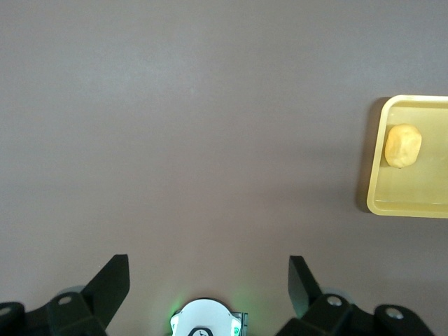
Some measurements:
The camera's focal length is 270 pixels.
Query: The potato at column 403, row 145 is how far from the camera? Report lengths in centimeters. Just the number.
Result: 54.3
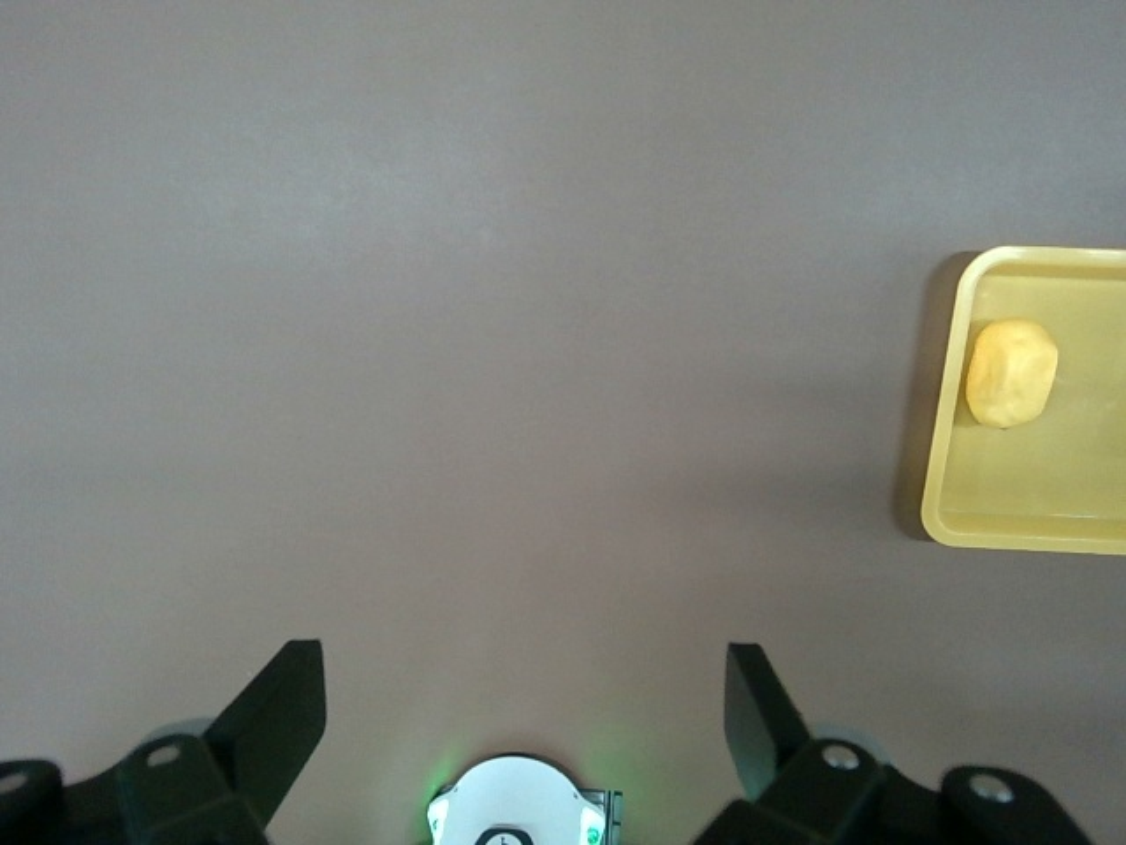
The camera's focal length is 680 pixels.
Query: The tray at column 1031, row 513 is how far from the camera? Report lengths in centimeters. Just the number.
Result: 61.8
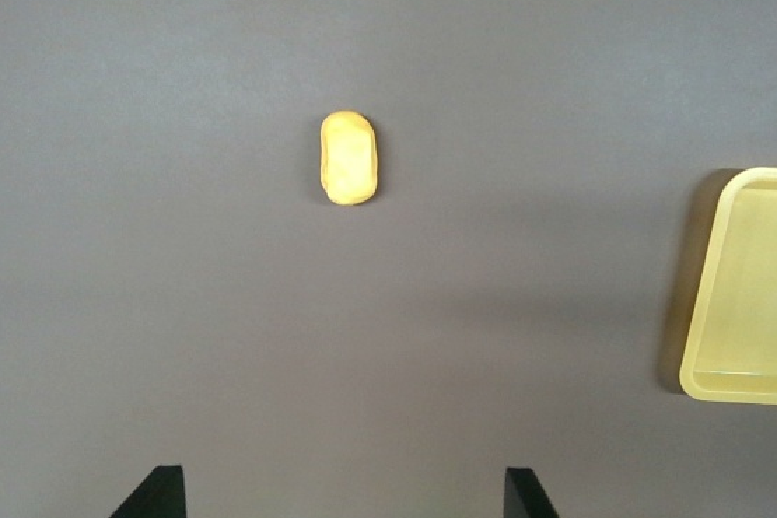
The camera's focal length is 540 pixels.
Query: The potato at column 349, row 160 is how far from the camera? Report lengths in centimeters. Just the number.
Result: 52.2
